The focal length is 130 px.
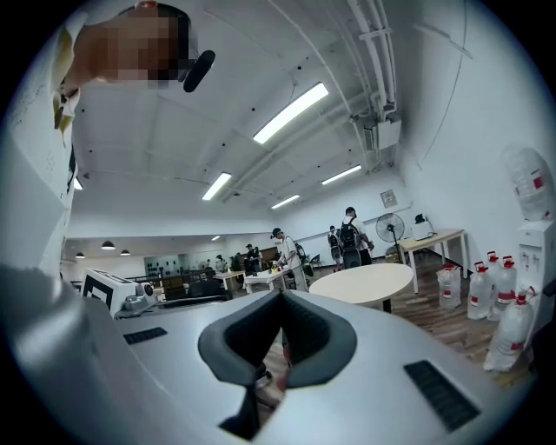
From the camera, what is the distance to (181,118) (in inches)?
74.81

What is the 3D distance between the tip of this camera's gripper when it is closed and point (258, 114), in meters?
3.31

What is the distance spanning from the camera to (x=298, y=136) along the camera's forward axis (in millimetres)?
3050

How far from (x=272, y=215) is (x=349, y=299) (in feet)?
22.41

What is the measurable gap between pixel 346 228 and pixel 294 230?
4.57 m

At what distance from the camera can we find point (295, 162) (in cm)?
404.1

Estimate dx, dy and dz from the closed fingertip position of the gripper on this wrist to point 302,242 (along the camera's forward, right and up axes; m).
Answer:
(6.482, 1.220, -0.945)

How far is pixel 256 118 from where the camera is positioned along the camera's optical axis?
2.42 metres

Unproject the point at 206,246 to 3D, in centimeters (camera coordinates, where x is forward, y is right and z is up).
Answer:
(619.0, -380.3, -123.3)

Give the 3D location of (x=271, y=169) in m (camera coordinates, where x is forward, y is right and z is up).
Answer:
(4.223, -0.265, 1.801)

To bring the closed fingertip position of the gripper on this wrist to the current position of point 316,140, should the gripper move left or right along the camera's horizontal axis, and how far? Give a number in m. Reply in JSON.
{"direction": "right", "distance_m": 1.050}

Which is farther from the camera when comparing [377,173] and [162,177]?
[377,173]

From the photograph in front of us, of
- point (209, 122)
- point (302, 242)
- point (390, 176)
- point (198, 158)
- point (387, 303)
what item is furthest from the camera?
point (302, 242)

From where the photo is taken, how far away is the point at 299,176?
4836 mm

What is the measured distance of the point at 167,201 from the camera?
3537mm

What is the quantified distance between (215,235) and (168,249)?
3.17 m

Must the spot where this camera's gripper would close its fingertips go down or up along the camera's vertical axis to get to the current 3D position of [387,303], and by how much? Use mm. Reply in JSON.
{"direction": "down", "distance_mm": 805}

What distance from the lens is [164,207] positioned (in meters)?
3.44

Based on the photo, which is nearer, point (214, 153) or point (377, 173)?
point (214, 153)

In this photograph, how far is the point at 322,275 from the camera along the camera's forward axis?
15.627ft

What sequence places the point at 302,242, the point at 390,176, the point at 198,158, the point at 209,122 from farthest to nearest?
the point at 302,242
the point at 390,176
the point at 198,158
the point at 209,122

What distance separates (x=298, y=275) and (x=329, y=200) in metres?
4.10

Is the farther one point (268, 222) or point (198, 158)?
point (268, 222)

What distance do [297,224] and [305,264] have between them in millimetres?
3926

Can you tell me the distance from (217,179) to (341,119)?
320.7 centimetres

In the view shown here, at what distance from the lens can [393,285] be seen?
2.573 ft

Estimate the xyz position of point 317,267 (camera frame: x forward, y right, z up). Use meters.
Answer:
(6.133, 1.905, -2.218)
